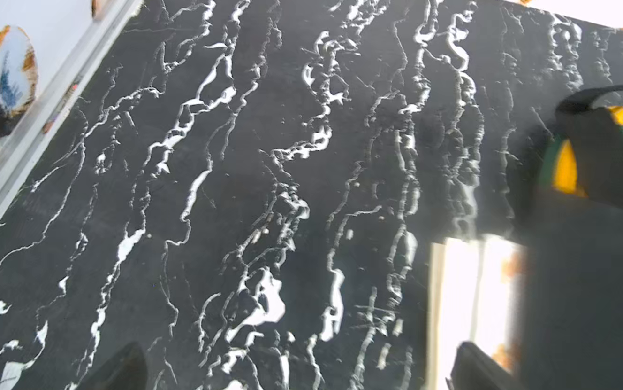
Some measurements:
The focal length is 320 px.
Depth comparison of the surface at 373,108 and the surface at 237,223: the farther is the surface at 373,108.
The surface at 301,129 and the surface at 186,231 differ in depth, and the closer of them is the surface at 186,231.
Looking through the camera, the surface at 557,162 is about 29.8 cm away.
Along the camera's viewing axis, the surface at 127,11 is 34.0 cm out.
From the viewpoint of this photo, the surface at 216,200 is 27.7 cm away.
